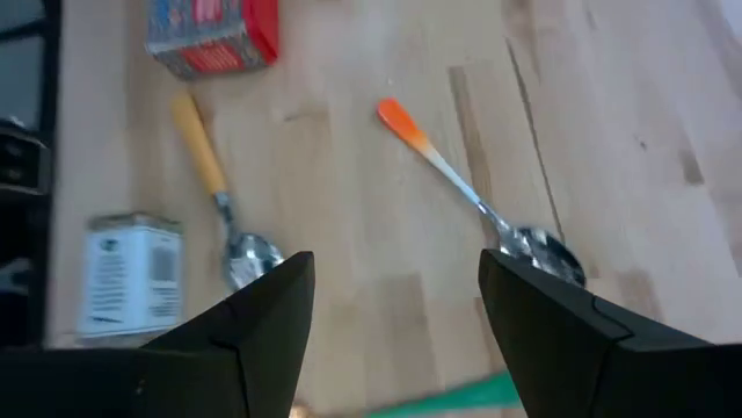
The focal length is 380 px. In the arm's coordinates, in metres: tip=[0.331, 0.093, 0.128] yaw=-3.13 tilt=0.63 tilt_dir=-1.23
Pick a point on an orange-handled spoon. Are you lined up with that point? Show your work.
Orange-handled spoon: pixel (465, 185)
Going straight down, the gripper lands at: (436, 282)
Gap right in the image ≈ 0.022 m
Gap up in the image ≈ 0.062 m
Image right, in the arm's axes = (cos(yaw), sin(yaw)) = (cos(-3.13), sin(-3.13)) = (-1.000, -0.012)
Image up, in the arm's axes = (-sin(yaw), cos(yaw)) = (0.012, -1.000)
Move = gap right * image right + gap up * image up = 0.022 * (-1.000, -0.012) + 0.062 * (0.012, -1.000) = (-0.021, -0.062) m
Goal = tip + move = (0.331, 0.093) + (-0.021, -0.062) = (0.310, 0.031) m
Length of the move = sqrt((-0.021)^2 + (-0.062)^2) = 0.065 m
Lined up (within 0.02 m)? 0.065 >= 0.02, so no
